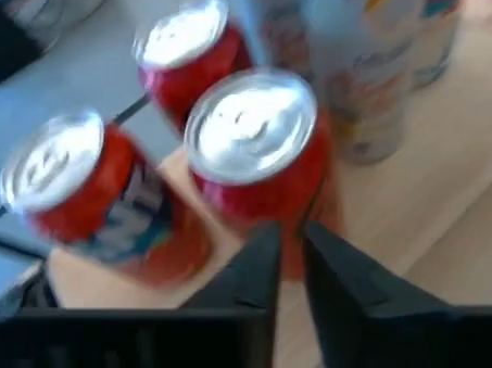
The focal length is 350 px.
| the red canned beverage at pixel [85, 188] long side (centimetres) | 12.7 |
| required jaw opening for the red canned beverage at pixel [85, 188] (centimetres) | 5.6 |
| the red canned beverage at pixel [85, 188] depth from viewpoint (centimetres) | 15.8 |
